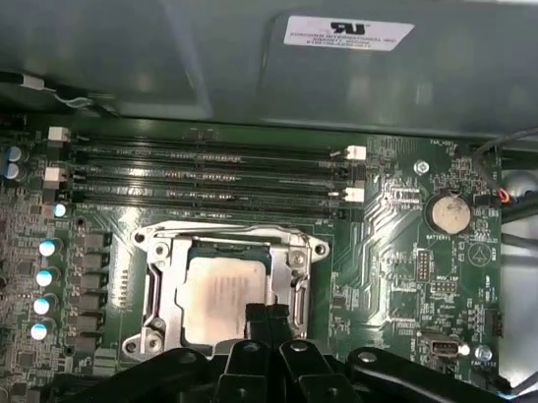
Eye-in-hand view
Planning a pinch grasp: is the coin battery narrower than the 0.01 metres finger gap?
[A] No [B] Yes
A
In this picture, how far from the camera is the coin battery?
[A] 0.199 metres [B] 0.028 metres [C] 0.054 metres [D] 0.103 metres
A
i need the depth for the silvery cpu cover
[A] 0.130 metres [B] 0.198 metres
B
